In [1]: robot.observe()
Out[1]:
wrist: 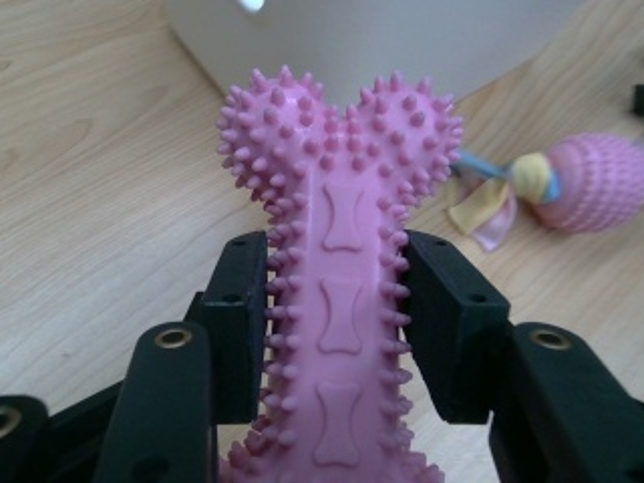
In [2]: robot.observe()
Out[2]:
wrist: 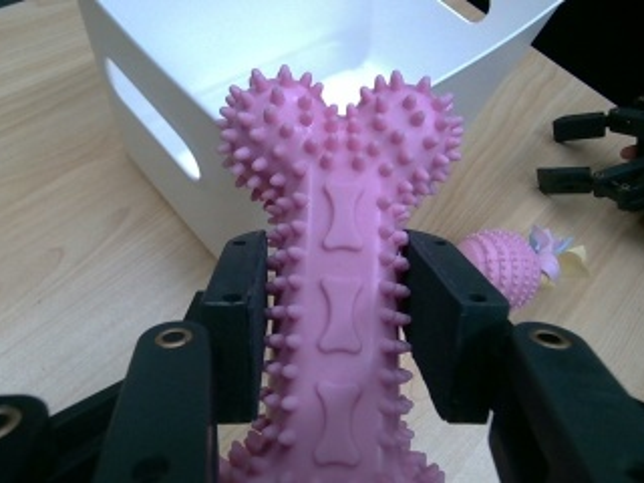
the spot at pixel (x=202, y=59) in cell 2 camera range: 33.0 centimetres
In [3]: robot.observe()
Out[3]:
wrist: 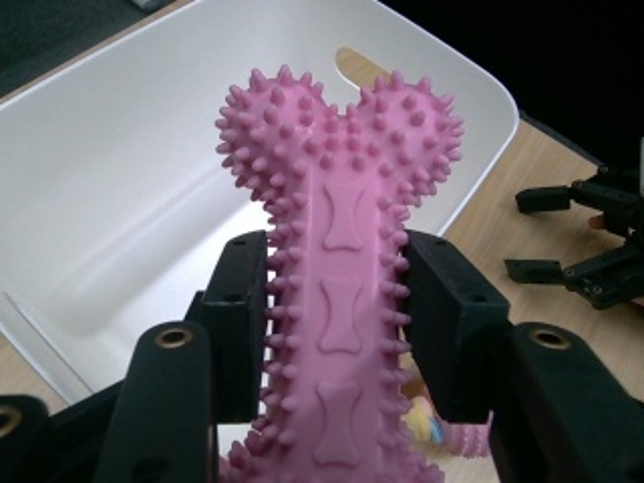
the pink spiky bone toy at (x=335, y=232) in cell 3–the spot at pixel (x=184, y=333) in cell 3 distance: 3.7 centimetres
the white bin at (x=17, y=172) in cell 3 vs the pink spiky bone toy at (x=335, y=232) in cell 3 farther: The white bin
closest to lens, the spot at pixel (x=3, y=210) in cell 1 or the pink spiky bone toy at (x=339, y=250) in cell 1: The pink spiky bone toy at (x=339, y=250) in cell 1
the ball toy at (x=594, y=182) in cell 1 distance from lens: 23.5 centimetres
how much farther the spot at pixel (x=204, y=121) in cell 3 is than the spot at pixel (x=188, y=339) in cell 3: 24.4 centimetres
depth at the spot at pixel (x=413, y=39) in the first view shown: 18.6 centimetres
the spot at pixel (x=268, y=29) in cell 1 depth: 17.9 centimetres
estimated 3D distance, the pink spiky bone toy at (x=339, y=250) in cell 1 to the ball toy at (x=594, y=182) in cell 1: 20.3 centimetres
